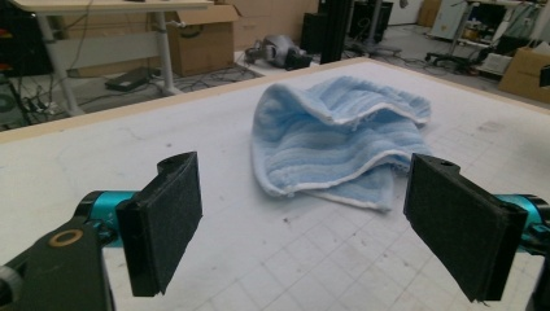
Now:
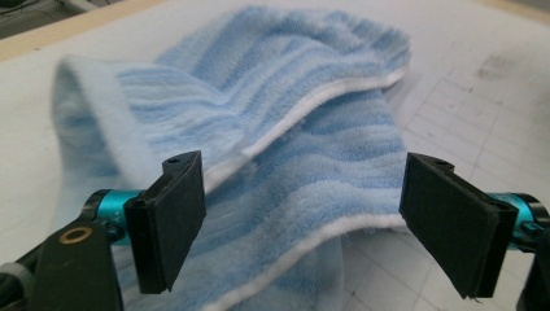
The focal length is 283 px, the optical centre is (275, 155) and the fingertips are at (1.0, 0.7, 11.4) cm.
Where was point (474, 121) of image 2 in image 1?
[473, 148]
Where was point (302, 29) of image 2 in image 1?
[370, 88]
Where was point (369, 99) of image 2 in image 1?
[406, 122]
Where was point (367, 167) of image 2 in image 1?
[404, 151]
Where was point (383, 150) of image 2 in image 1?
[413, 142]
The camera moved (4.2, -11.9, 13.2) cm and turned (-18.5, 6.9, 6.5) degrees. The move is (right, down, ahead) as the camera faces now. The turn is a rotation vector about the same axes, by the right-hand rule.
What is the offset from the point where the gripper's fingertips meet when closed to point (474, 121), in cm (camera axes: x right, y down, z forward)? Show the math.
Same point in image 1: (473, 148)
Lens distortion: small
With the camera's turn undone = (473, 148) rotated by (18.5, -6.9, -6.5) degrees = (431, 36)
Parallax in y = 36 - 121 = -85 px
Pixels from centre = 36 - 155 = -119 px
Depth = (focal length * move down - pixels from centre * move ahead) / parallax = (283 * (-11.9) - (-119) * 13.2) / (-85) = (-3367.7 - (-1570.8)) / (-85) = -1796.9 / (-85) = 21.1 cm
Right of the camera ~ 15.0 cm
Down from the camera ~ -2.6 cm
Offset = (right, down, depth) - fingertips = (15.0, -2.6, 21.1) - (1.0, 0.7, 11.4) = (14.0, -3.3, 9.7) cm
If I closed now, would that point be between the fingertips? no
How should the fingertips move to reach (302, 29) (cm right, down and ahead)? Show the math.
Same point in image 1: (370, 88)
Lens distortion: small
With the camera's turn undone = (370, 88) rotated by (18.5, -6.9, -6.5) degrees = (330, -26)
Parallax in y = -26 - 29 = -55 px
Pixels from centre = -26 - 155 = -181 px
Depth = (focal length * move down - pixels from centre * move ahead) / parallax = (283 * (-11.9) - (-181) * 13.2) / (-55) = (-3367.7 - (-2389.2)) / (-55) = -978.5 / (-55) = 17.8 cm
Right of the camera = (x - centre x) * depth / focal length = (302 - 275) * 17.8 / 283 = 1.7 cm
Down from the camera = (y - centre y) * depth / focal length = (29 - 155) * 17.8 / 283 = -7.9 cm
Offset = (right, down, depth) - fingertips = (1.7, -7.9, 17.8) - (1.0, 0.7, 11.4) = (0.7, -8.6, 6.4) cm
If I closed now, would that point be between the fingertips? no
